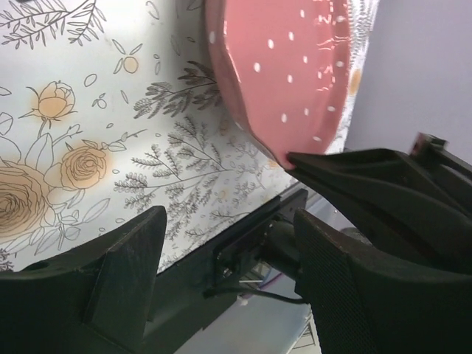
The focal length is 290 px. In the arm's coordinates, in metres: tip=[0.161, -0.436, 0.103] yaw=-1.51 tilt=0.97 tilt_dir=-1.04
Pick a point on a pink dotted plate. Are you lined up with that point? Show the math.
Pink dotted plate: pixel (279, 51)
Going straight down, the gripper lands at: (132, 171)
Error right in the picture ~ 0.108 m
Error up in the picture ~ 0.070 m
Picture right, in the arm's axes = (cos(yaw), sin(yaw)) = (cos(-1.51), sin(-1.51)) = (0.061, -0.998)
Picture up, in the arm's axes = (-sin(yaw), cos(yaw)) = (0.998, 0.061)
Move = error right * picture right + error up * picture up = 0.108 * (0.061, -0.998) + 0.070 * (0.998, 0.061) = (0.076, -0.104) m
Goal = tip + move = (0.161, -0.436) + (0.076, -0.104) = (0.237, -0.540) m
Length of the move = sqrt(0.076**2 + (-0.104)**2) = 0.129 m
Lined up (within 0.02 m)? 0.129 >= 0.02, so no
